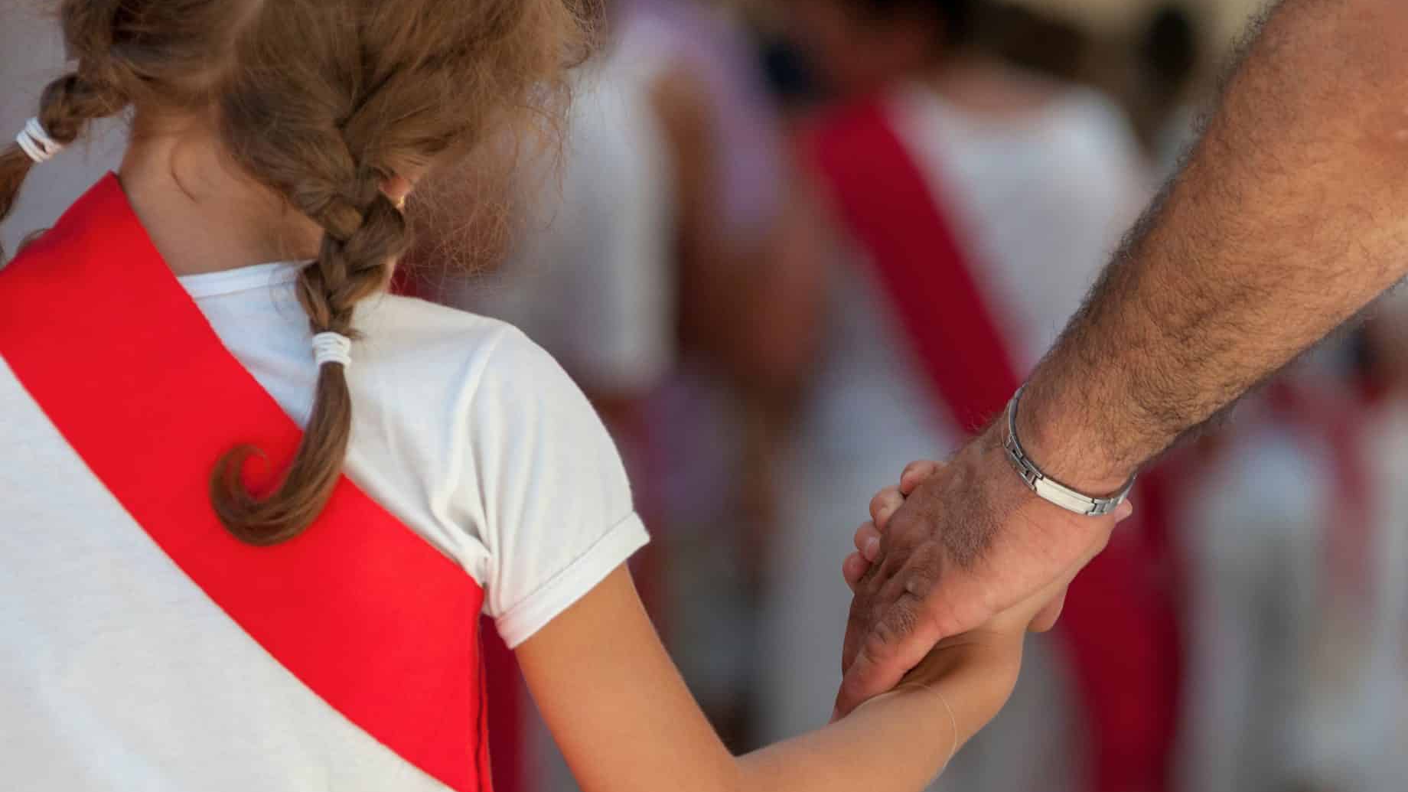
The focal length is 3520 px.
In this photo, of the red sash @ (1097, 602) and the short sleeve cuff @ (572, 582), the more distant one is the red sash.
Looking at the surface at (10, 48) and the surface at (270, 461), the one further back is the surface at (10, 48).
The camera sees the surface at (322, 26) at a depth of 2.0 m.
The camera is separated from the surface at (379, 536) by 2.0 m.
The 3D distance between the red sash @ (1097, 602) and the short sleeve cuff @ (572, 582) comes to 1.9 m.
